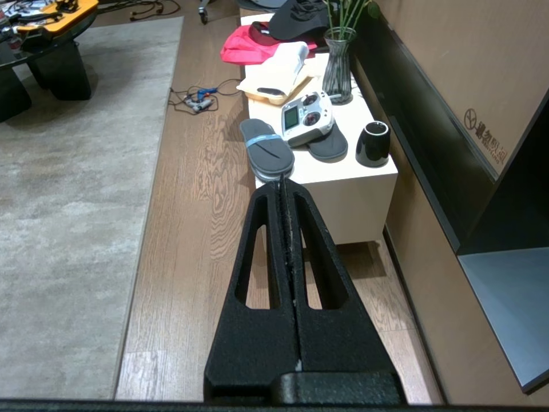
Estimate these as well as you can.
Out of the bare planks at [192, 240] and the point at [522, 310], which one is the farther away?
bare planks at [192, 240]
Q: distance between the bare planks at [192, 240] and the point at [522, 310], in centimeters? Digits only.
102.1
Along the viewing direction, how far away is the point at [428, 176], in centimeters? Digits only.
98.6
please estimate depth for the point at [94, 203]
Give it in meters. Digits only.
1.518
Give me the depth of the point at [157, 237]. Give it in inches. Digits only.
54.9
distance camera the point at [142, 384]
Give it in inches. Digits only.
40.9
